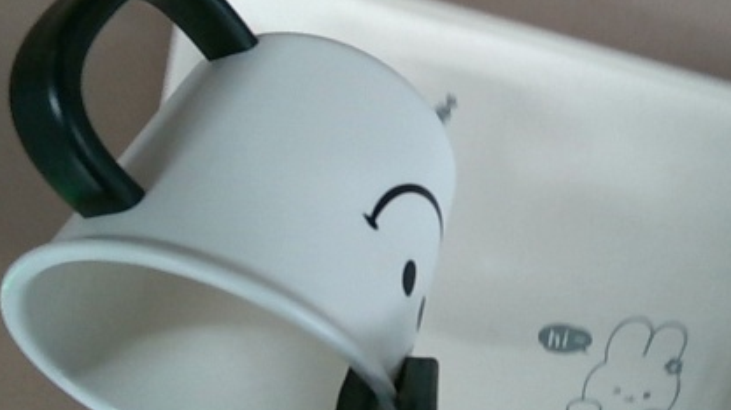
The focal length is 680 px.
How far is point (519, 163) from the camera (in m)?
0.306
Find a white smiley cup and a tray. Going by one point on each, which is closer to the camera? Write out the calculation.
White smiley cup: pixel (248, 260), depth ≈ 12.1 cm
Tray: pixel (645, 207), depth ≈ 32.0 cm
Depths: 12.1 < 32.0
Answer: white smiley cup
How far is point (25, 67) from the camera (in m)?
0.110
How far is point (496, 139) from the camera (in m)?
0.301
